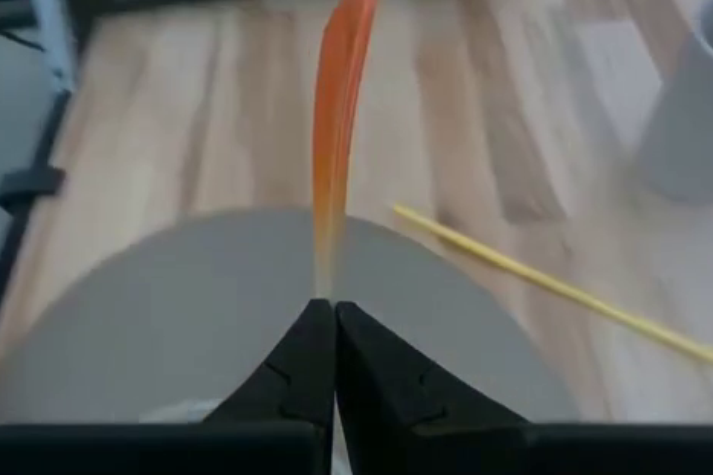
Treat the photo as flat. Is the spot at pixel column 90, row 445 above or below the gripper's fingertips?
below
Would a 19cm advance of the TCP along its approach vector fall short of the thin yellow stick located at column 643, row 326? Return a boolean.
false
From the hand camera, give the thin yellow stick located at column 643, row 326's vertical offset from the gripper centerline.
down: 8.6cm
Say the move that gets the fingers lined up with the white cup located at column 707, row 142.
right: 22.5cm, up: 0.8cm
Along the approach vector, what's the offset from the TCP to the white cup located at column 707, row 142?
18.2cm
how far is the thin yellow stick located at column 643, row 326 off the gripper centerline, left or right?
right: 18.6cm
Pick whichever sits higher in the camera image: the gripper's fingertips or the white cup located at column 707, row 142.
the white cup located at column 707, row 142
